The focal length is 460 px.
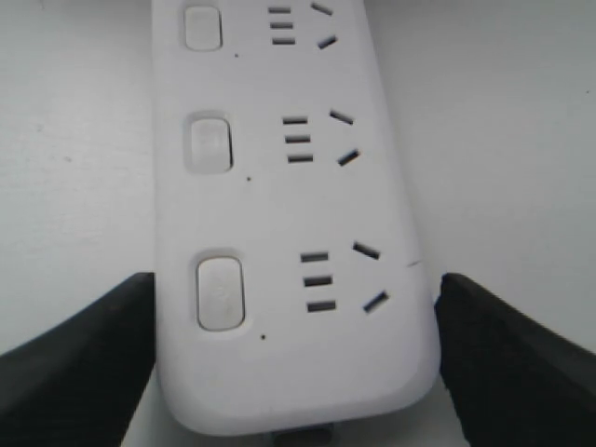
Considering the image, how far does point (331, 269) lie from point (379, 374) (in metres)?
0.03

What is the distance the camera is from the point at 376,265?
119mm

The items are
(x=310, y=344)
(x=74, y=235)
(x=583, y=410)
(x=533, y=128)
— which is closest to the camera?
(x=583, y=410)

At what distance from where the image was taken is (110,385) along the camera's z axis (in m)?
0.09

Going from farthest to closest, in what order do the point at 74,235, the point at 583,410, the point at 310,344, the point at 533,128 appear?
the point at 533,128
the point at 74,235
the point at 310,344
the point at 583,410

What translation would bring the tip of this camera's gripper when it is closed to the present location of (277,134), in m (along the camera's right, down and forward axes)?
(-0.007, -0.051, 0.009)

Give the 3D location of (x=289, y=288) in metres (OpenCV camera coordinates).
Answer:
(-0.002, 0.021, 0.114)

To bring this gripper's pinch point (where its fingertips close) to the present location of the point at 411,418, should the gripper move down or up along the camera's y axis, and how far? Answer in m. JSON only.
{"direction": "down", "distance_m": 0.031}

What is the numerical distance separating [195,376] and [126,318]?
0.069 feet

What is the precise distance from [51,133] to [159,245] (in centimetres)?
7.0

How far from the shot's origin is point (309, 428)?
0.12 metres

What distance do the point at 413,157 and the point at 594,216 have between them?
0.07 meters

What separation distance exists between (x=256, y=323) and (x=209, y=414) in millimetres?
22

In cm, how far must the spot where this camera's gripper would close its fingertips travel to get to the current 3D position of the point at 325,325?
1.0

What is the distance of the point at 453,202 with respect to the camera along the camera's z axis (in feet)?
0.53

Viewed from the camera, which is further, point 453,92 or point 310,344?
point 453,92

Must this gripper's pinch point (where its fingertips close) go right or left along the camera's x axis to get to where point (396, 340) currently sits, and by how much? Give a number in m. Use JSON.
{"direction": "right", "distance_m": 0.023}

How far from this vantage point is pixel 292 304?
0.369 ft

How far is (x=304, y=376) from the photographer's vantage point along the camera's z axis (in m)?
0.11

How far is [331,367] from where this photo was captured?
11.0 centimetres

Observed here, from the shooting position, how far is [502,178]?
16.8 centimetres

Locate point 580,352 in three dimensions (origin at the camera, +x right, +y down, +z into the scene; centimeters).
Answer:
(4.9, 2.6, 8.0)

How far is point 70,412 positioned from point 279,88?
9.5cm

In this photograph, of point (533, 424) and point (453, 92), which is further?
point (453, 92)

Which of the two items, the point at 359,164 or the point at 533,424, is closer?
the point at 533,424

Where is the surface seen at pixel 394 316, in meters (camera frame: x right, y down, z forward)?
(0.025, 0.029, 0.116)

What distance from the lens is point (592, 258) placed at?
0.523ft
